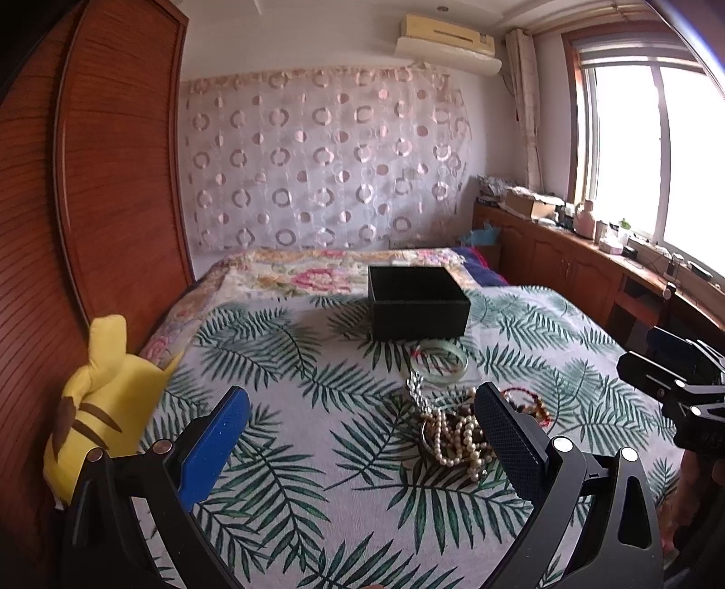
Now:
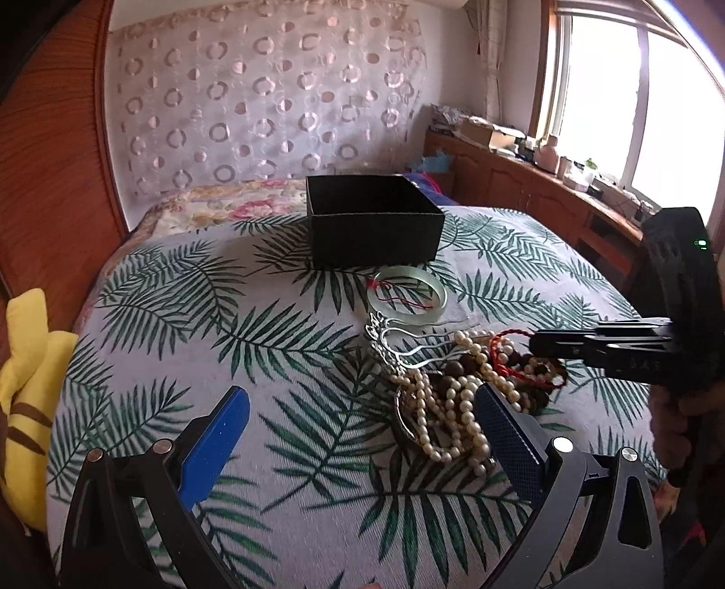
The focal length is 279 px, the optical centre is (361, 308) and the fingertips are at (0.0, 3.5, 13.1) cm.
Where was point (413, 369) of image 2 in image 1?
[436, 410]
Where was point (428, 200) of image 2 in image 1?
[463, 287]
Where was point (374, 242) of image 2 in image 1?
[418, 322]
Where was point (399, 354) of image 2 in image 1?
[428, 400]
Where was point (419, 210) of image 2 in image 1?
[453, 298]
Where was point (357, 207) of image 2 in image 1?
[408, 292]
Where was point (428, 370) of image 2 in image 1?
[446, 411]
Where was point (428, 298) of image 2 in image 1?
[454, 364]
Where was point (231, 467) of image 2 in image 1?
[307, 461]
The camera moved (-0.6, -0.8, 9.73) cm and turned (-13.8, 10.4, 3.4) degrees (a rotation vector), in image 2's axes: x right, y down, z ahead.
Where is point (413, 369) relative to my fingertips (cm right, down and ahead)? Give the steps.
Match in image 1: (436, 410)
Lens distortion: too large to triangulate
Depth ≈ 17.0 cm
Right of the camera = (x − centre x) × depth / focal length = (413 − 361) × 17.0 / 279 = 3.2 cm
Down from the camera = (y − centre y) × depth / focal length = (369 − 308) × 17.0 / 279 = 3.7 cm
From the fingertips = (right, down, depth) − fingertips = (3.2, 3.7, 17.0) − (0.0, 3.5, 13.1) = (3.2, 0.2, 3.9) cm
Would closing now pinch that exact spot? no
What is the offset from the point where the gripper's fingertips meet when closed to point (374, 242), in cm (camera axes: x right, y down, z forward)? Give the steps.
Match in image 1: (418, 322)
Lens distortion: too large to triangulate
Depth ≈ 25.4 cm
Right of the camera = (x − centre x) × depth / focal length = (374 − 361) × 25.4 / 279 = 1.2 cm
Down from the camera = (y − centre y) × depth / focal length = (242 − 308) × 25.4 / 279 = -6.0 cm
From the fingertips = (right, down, depth) − fingertips = (1.2, -6.0, 25.4) − (0.0, 3.5, 13.1) = (1.2, -9.5, 12.3) cm
Would closing now pinch that exact spot? no
